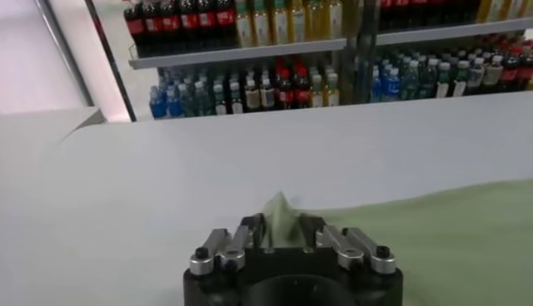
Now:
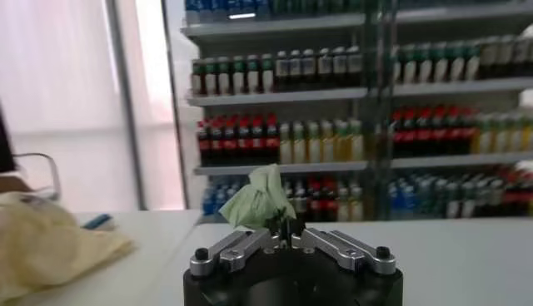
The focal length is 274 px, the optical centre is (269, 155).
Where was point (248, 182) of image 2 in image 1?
[204, 75]
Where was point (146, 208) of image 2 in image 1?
[98, 115]
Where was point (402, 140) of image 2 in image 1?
[394, 6]
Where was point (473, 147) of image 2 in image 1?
[480, 12]
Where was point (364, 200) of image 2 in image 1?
[341, 89]
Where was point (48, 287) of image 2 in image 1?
out of view
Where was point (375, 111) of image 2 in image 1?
out of view
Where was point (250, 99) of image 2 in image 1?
out of view
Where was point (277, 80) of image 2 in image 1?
out of view
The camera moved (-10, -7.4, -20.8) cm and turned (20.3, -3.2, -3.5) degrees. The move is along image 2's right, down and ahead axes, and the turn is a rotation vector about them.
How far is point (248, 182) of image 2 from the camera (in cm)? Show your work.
In image 1: (204, 75)
Lens distortion: small
Without the rotation = (204, 75) rotated by (-20.3, 3.2, 3.5) degrees = (224, 171)
Parallax in x = 224 − 248 = -24 px
Pixels from centre = 224 − 269 = -45 px
Depth = (focal length × move right − pixels from centre × move ahead) ÷ parallax = (274 × (-10) − (-45) × (-20.8)) ÷ (-24) = (-2740 − 936) ÷ (-24) = -3676 ÷ (-24) = 153.2 cm
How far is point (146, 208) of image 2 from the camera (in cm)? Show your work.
In image 1: (98, 115)
Lens distortion: small
Without the rotation = (98, 115) rotated by (-20.3, 3.2, 3.5) degrees = (118, 203)
Parallax in x = 118 − 146 = -28 px
Pixels from centre = 118 − 269 = -151 px
Depth = (focal length × move right − pixels from centre × move ahead) ÷ parallax = (274 × (-10) − (-151) × (-20.8)) ÷ (-28) = (-2740 − 3140.8) ÷ (-28) = -5880.8 ÷ (-28) = 210.0 cm
